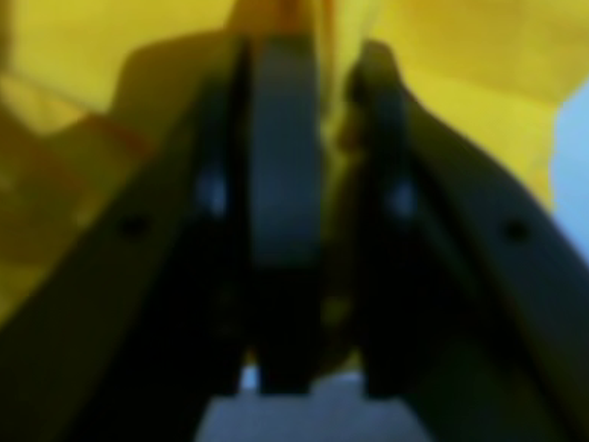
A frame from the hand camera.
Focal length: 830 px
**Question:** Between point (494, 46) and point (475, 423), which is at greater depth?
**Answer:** Point (494, 46).

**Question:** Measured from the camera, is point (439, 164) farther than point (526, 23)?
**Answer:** No.

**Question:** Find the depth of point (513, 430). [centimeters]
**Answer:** 7.3 centimetres.

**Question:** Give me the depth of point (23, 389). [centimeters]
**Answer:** 6.6 centimetres.

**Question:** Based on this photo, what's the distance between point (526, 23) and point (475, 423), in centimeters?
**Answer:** 9.2 centimetres.

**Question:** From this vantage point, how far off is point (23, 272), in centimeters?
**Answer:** 14.0 centimetres.

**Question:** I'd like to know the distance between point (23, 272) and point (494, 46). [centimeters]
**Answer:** 9.2 centimetres.

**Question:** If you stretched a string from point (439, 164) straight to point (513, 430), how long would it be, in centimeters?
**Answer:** 3.0 centimetres.

